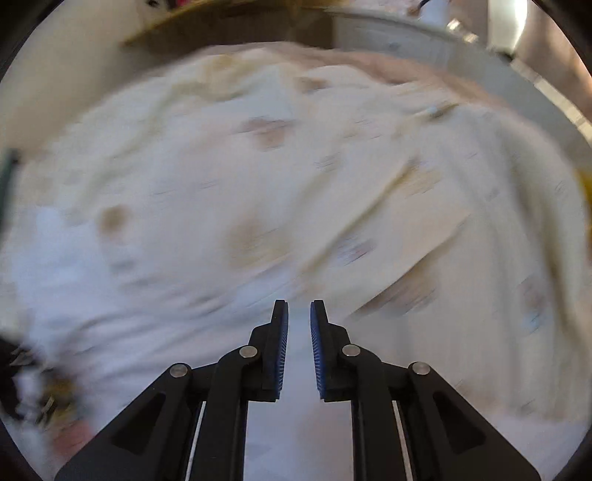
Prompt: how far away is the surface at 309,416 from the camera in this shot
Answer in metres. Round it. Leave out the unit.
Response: 0.13

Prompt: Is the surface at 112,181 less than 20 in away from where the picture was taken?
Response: yes

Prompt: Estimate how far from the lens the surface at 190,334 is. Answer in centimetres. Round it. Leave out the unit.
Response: 16

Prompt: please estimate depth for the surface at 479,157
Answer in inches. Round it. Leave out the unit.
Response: 8

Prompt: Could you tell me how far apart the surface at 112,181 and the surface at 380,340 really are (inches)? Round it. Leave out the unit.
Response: 15

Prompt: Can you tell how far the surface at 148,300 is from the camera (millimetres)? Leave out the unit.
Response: 175

